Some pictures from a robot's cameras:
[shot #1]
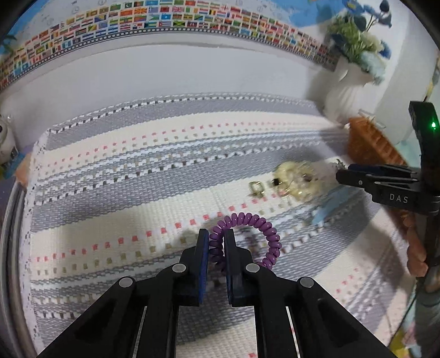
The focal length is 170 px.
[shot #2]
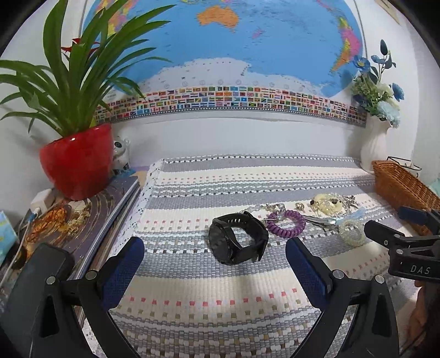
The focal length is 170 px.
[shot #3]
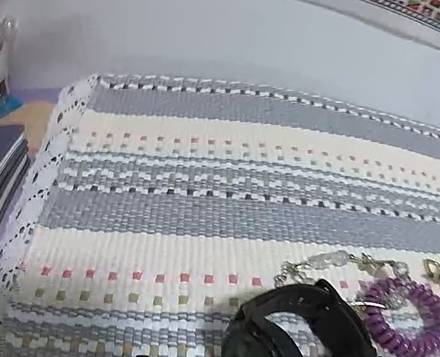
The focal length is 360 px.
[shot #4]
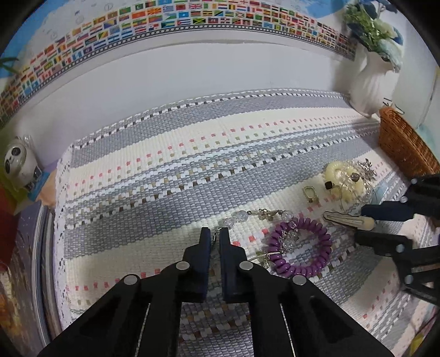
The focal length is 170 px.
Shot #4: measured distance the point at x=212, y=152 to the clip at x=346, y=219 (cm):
15.2
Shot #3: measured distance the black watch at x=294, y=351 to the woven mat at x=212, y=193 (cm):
13.5
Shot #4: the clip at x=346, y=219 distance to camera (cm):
12.0
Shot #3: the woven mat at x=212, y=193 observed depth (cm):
23.6
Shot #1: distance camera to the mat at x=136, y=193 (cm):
15.2
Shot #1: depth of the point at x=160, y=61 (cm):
20.9
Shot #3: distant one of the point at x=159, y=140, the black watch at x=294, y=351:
point at x=159, y=140
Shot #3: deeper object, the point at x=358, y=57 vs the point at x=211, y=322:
point at x=358, y=57
